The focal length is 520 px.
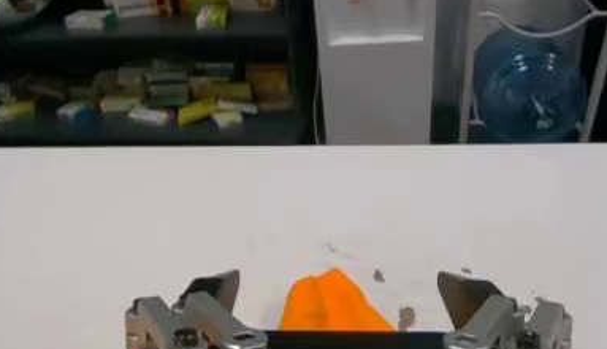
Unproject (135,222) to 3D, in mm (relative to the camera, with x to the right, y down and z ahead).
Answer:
(-109, 31, 340)

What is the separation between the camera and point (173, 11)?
5.322ft

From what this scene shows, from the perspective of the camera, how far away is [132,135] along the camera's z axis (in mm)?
1694

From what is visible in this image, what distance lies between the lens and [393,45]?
52.06 inches

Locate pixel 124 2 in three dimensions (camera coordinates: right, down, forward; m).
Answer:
(-0.550, -0.529, 1.602)

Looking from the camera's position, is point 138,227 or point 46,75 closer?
point 138,227

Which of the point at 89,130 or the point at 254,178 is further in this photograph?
the point at 89,130

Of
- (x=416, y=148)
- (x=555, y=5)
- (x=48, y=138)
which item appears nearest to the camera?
(x=416, y=148)

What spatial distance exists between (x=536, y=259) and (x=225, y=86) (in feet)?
5.037

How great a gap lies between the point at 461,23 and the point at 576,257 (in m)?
1.466

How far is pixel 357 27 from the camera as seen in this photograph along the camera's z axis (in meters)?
1.320

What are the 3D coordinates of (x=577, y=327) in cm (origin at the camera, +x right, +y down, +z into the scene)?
(13.2, 7.4, 24.8)

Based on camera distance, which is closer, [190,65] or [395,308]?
[395,308]

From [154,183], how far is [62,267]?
8.4 cm

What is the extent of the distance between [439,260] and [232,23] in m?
1.331

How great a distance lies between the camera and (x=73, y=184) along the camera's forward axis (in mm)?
380

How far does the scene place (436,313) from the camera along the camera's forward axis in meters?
0.263

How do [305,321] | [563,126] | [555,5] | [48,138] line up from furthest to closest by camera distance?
[48,138] > [555,5] > [563,126] > [305,321]

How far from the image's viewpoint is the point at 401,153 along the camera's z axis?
37.1 centimetres

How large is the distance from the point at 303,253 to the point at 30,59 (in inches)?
75.17

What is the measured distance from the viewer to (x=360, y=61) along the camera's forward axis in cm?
135.9

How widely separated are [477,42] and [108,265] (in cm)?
141.5

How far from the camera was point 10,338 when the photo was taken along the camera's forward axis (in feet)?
0.912
